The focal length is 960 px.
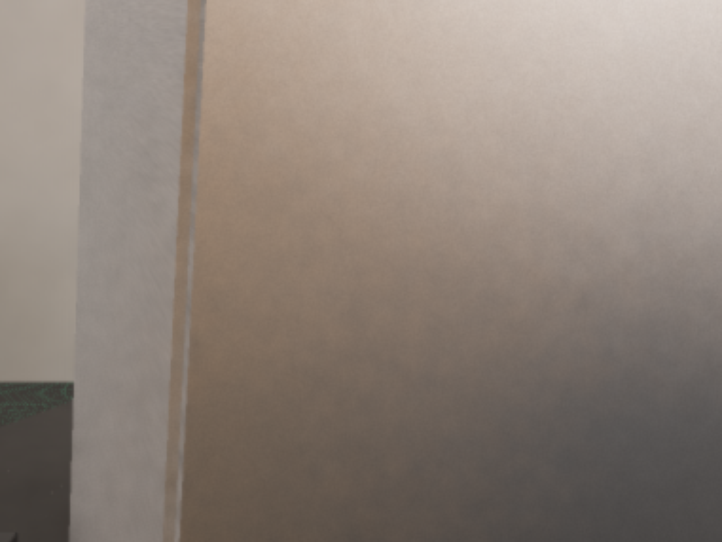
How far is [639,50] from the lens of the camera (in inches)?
12.30

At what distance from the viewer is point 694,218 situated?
0.335 metres

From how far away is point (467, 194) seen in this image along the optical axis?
1.001 feet

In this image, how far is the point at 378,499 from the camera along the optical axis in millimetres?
321

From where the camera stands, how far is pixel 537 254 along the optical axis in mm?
318

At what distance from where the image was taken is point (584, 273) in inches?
12.83

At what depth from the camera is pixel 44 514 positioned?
831 mm

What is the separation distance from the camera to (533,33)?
0.299m

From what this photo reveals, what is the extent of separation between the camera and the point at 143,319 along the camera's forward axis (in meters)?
0.361
